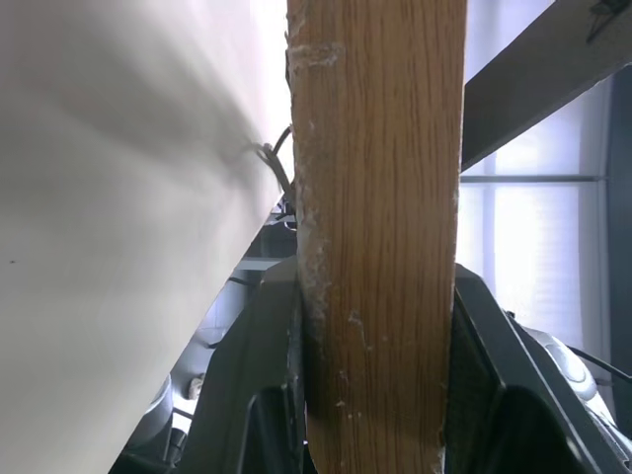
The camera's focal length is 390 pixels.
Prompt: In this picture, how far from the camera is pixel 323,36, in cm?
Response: 6.1 centimeters

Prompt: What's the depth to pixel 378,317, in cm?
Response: 6.6 centimeters

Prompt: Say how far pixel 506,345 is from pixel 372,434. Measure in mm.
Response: 30 millimeters

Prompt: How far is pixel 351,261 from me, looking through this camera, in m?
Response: 0.065 meters

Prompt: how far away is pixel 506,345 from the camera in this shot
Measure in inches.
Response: 2.3 inches

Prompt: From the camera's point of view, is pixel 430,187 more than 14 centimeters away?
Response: no

